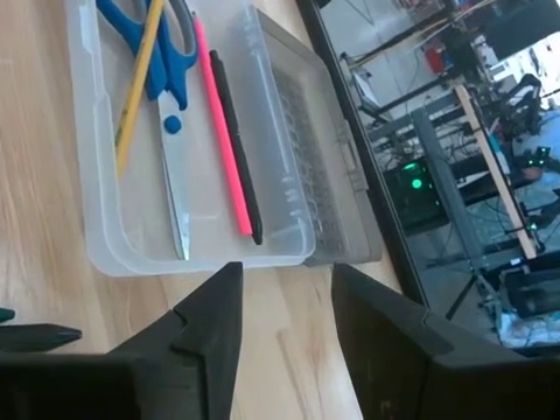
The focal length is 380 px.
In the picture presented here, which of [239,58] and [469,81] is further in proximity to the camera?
[469,81]

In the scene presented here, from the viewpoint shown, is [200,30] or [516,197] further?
[516,197]

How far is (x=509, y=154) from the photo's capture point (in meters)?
2.860

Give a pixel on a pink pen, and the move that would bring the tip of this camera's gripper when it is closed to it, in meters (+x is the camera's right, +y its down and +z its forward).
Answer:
(225, 139), offset (-0.039, -0.066, 0.138)

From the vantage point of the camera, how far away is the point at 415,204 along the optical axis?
2622 mm

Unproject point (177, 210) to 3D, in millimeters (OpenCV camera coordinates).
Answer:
(-55, 0, 202)

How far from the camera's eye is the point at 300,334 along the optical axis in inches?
10.45

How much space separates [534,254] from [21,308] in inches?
110.98

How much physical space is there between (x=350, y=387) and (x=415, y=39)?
331.0cm

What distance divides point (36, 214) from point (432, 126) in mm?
2988

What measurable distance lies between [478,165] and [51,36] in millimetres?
2929

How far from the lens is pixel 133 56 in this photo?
0.709 feet

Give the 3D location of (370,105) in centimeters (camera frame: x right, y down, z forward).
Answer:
(76.3, -89.1, 330.2)

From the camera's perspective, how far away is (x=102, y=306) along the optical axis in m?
0.158

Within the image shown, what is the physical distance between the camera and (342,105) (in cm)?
47.8

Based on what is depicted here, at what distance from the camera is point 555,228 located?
3.060 meters

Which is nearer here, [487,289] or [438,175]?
[438,175]

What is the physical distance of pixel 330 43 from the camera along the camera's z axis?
491 mm
